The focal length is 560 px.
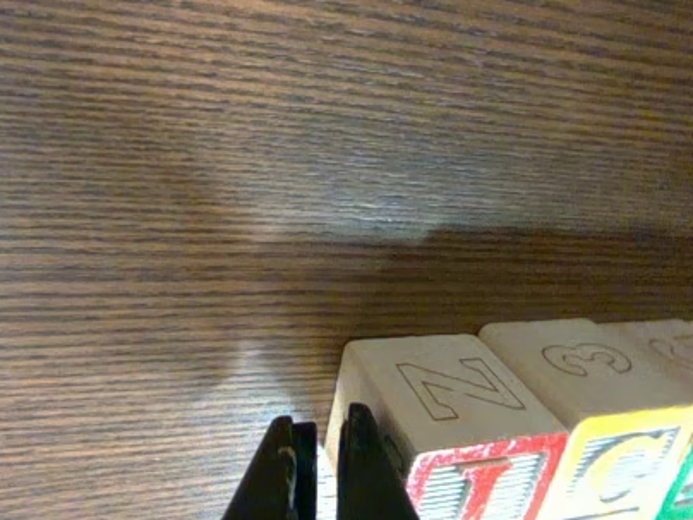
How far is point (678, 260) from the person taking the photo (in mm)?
132

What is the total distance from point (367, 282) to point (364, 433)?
1.23 inches

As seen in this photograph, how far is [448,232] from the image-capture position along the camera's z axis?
107 mm

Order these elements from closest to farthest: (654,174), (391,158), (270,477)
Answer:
(270,477) → (391,158) → (654,174)

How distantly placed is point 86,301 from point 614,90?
101 millimetres

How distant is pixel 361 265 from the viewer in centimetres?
10.3

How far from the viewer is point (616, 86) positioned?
0.11 metres

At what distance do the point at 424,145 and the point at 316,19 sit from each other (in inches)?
1.11

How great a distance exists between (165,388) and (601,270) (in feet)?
0.31

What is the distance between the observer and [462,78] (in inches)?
3.70

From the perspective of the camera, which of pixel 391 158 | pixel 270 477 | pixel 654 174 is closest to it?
pixel 270 477

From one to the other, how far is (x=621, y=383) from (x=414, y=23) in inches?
2.86

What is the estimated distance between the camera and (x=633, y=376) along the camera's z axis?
0.11 meters

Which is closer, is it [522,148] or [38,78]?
[38,78]

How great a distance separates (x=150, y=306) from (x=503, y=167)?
2.67 inches

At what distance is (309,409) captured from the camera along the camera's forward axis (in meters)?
0.11

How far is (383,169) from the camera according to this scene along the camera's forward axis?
3.78 inches

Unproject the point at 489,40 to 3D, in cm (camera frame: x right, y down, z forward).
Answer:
(2.3, -3.6, 9.3)

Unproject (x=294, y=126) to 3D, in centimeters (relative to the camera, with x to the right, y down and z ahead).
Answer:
(-0.8, -2.1, 8.7)

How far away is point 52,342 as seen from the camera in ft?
0.29

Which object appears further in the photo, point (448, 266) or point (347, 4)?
point (448, 266)

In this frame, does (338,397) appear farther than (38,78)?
Yes

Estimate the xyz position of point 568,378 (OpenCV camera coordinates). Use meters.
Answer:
(0.040, 0.021, 0.103)
